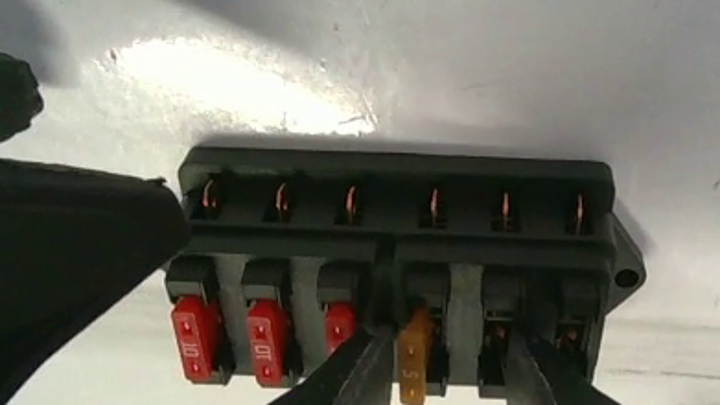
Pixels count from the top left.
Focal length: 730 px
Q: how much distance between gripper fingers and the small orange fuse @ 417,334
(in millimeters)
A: 5 millimeters.
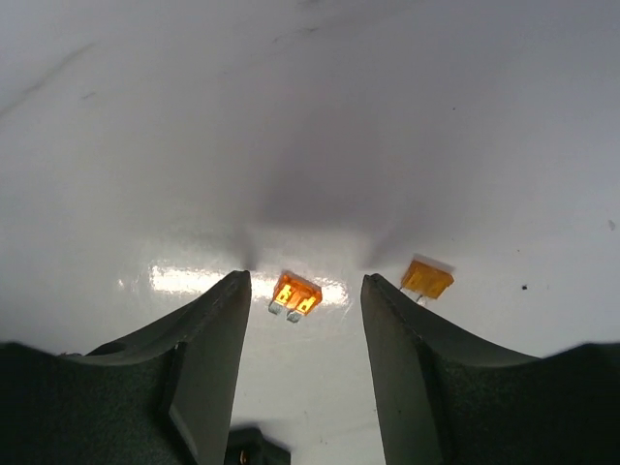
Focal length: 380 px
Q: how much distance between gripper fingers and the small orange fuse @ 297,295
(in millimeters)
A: 16 millimeters.
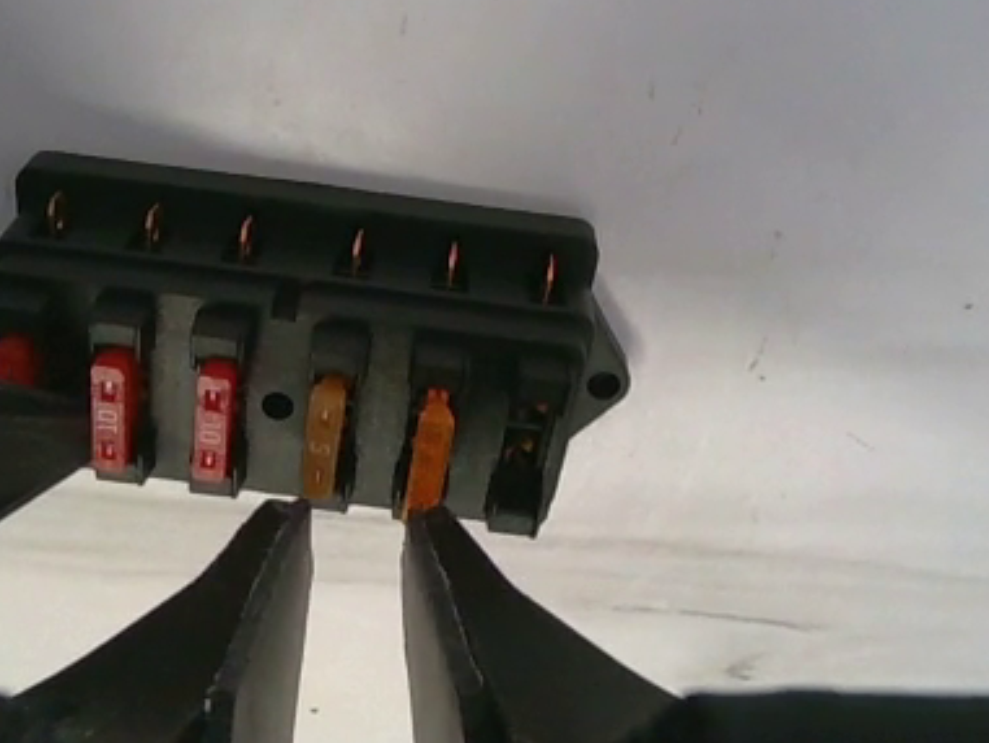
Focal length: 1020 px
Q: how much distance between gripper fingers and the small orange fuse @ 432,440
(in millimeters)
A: 19 millimeters.
